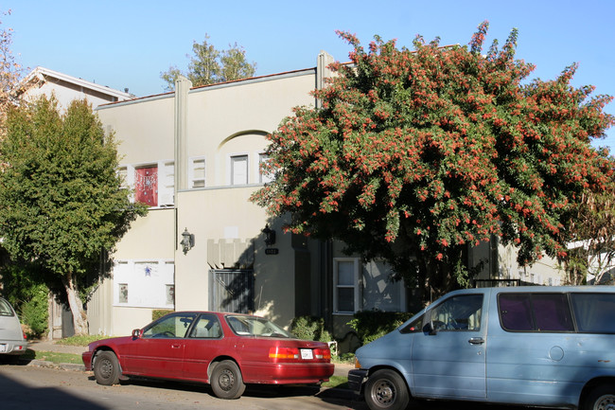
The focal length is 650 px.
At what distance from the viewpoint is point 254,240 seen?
17.7 metres

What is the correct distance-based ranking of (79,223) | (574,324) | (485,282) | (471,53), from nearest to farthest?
(574,324)
(471,53)
(485,282)
(79,223)

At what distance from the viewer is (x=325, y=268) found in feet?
56.4

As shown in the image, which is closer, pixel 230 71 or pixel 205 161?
pixel 205 161

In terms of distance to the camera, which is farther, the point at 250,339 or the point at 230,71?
the point at 230,71

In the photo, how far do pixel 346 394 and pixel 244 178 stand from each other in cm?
932

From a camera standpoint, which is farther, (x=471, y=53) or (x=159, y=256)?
(x=159, y=256)

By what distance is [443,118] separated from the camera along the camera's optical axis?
10891 millimetres

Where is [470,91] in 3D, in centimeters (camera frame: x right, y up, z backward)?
(292, 203, -1162)

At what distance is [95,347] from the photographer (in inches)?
485

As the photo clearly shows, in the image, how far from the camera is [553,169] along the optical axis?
10883 mm

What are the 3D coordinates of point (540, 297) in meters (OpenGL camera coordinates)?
(3.10, -1.23, -8.64)

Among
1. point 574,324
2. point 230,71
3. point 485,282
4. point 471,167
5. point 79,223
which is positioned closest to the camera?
point 574,324

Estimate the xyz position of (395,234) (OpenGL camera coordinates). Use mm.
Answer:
(1493, -495, -10969)

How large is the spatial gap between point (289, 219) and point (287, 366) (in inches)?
285

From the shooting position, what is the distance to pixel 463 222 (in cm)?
1093

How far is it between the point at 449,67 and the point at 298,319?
7627mm

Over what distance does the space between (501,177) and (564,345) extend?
3.99m

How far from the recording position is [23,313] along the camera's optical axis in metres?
22.1

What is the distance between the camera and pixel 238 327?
36.7ft

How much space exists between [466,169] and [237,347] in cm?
469

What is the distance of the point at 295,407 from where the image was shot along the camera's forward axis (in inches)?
401

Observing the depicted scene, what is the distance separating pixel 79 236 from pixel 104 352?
763 cm
